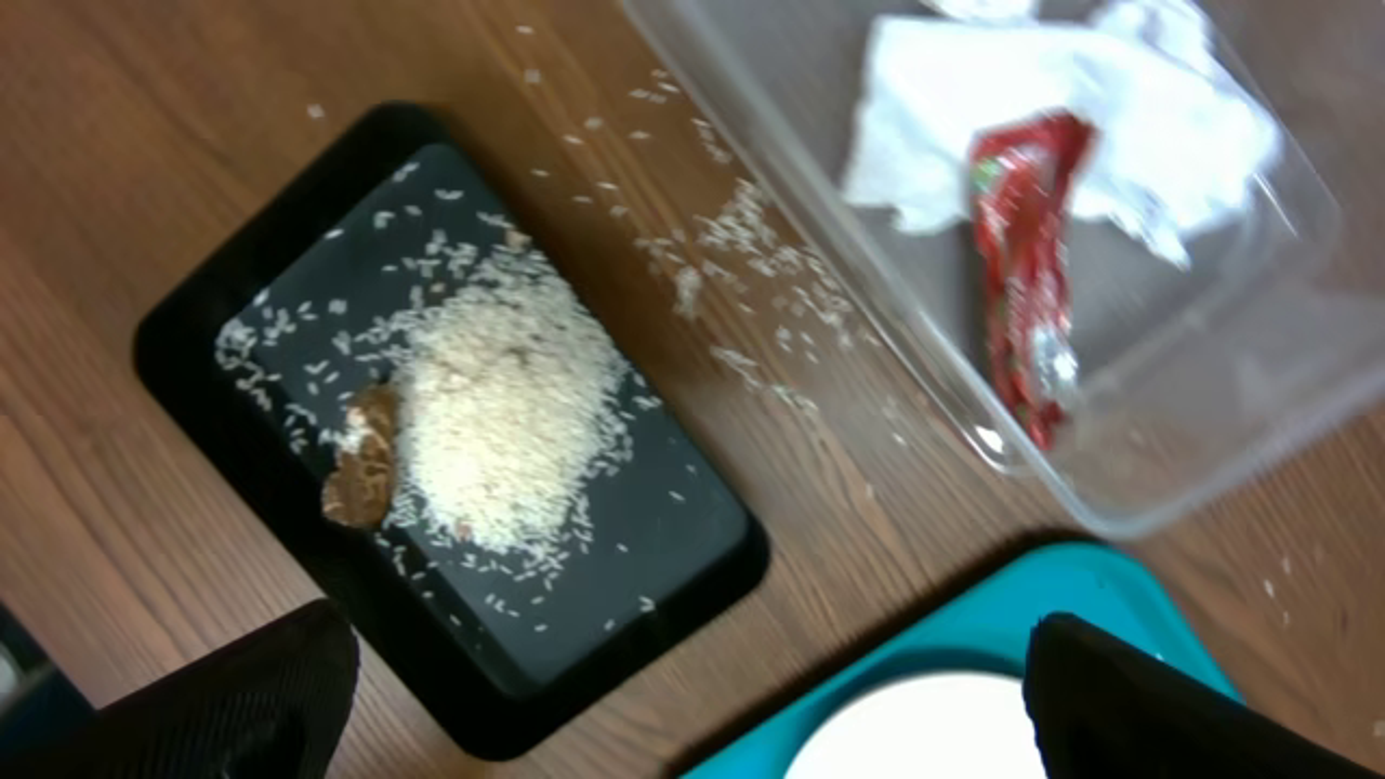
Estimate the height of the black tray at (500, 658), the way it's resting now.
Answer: ~1.1 in
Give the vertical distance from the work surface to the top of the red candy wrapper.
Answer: ~1.7 in
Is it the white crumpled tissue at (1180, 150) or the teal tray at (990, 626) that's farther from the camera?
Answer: the teal tray
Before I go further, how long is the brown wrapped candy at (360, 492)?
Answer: ~2.8 in
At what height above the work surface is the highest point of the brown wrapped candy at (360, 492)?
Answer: ~1.1 in
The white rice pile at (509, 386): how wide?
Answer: ~4.3 in
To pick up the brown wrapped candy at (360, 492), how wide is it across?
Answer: ~1.1 in
